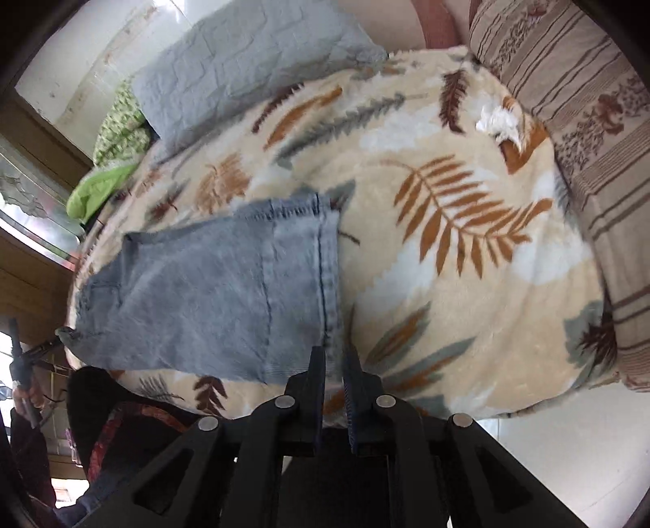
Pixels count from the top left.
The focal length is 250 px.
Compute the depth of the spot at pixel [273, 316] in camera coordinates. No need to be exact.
roughly 22 centimetres
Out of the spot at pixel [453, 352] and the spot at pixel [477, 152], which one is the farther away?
the spot at pixel [477, 152]
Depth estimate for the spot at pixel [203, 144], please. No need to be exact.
roughly 46 centimetres
